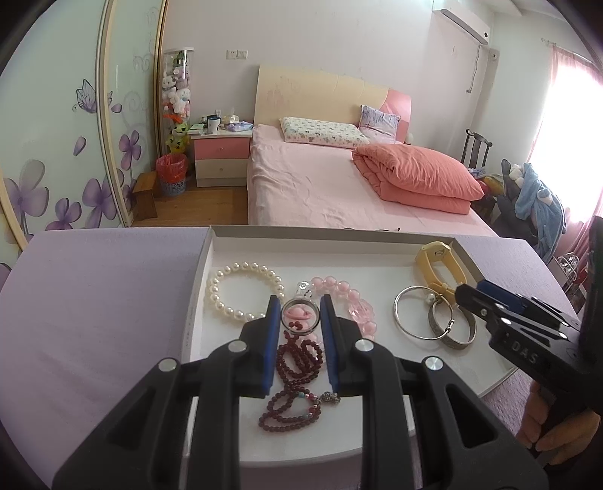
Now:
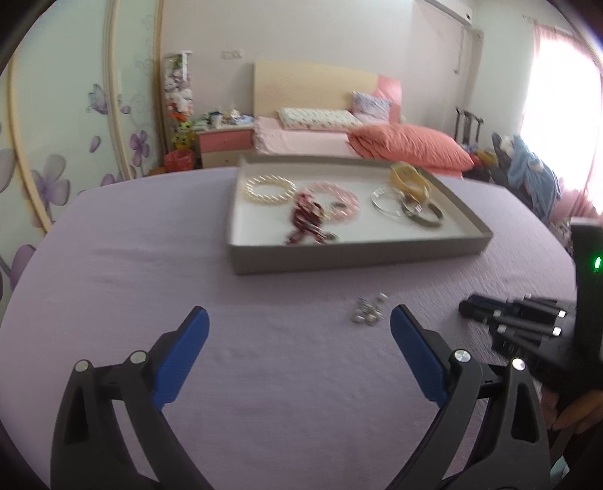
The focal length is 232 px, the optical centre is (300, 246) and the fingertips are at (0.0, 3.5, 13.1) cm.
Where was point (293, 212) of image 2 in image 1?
[278, 349]
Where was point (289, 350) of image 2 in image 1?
out of view
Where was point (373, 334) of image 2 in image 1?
out of view
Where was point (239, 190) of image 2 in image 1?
[202, 292]
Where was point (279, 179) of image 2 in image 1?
[261, 269]
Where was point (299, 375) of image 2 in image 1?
out of view
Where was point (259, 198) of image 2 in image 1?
[229, 313]
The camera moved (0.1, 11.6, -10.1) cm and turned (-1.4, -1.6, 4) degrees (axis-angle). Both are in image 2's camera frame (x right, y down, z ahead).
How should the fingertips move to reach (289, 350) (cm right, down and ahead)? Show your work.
Match in image 1: out of view, so can't triangulate
Depth ≈ 15.4 cm
Right of the camera ≈ -0.8 cm
Down from the camera ≈ 7.5 cm
Offset = (right, down, depth) - fingertips = (-0.8, 7.5, 15.4) - (0.0, 3.5, 13.1) = (-0.8, 4.0, 2.3) cm
Between the fingers? no
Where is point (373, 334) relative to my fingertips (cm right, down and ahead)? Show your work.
Match in image 1: out of view, so can't triangulate
Depth ≈ 16.7 cm
Right of the camera ≈ 5.7 cm
Down from the camera ≈ 6.9 cm
Offset = (right, down, depth) - fingertips = (5.7, 6.9, 16.7) - (0.0, 3.5, 13.1) = (5.7, 3.4, 3.6) cm
Between the fingers? no
